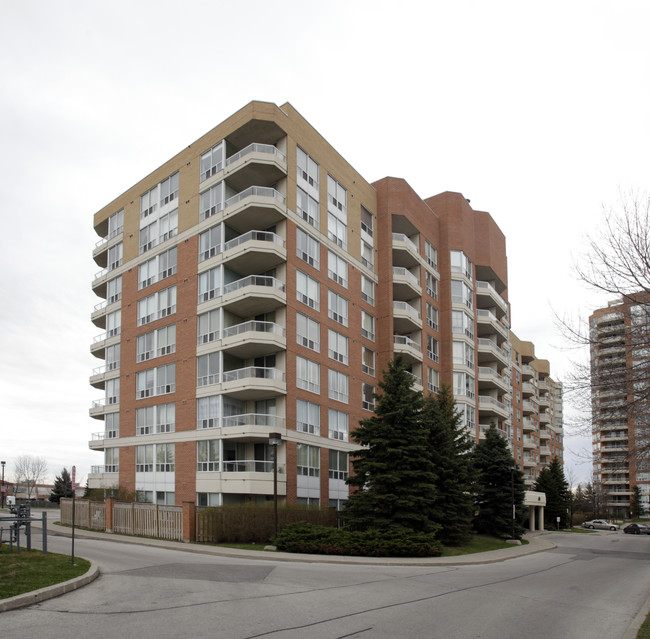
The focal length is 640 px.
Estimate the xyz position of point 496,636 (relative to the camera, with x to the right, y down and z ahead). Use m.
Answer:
(2.80, 5.18, 10.47)

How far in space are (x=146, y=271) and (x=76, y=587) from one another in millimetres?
30373

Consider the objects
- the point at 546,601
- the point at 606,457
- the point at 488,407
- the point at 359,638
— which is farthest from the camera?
the point at 488,407

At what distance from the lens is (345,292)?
4162cm

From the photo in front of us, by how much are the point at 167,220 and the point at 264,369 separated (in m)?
12.7

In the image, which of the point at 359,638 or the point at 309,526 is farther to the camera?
the point at 309,526

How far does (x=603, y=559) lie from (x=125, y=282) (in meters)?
33.3

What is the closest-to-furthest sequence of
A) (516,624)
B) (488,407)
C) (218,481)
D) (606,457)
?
(516,624) → (606,457) → (218,481) → (488,407)

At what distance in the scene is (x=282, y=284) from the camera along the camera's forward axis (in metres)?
35.5

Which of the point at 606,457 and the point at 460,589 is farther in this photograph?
the point at 606,457

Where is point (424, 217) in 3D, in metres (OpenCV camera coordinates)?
(7.93, -8.13, 51.06)

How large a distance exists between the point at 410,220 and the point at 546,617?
122 ft

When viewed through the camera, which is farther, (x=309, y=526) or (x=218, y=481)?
(x=218, y=481)

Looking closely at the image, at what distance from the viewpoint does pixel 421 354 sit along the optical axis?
47.6m

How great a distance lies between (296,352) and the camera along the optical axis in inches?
1404

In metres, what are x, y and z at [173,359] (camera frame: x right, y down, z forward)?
(-8.95, 2.36, 37.88)

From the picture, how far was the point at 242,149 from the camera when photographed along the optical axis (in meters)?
37.0

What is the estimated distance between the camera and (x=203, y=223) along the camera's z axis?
37375 mm

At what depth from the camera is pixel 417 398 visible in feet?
99.7

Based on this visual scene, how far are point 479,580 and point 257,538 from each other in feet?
41.1

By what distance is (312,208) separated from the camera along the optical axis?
128 feet

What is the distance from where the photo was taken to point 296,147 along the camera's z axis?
124 feet

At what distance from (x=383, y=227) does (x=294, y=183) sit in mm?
10893
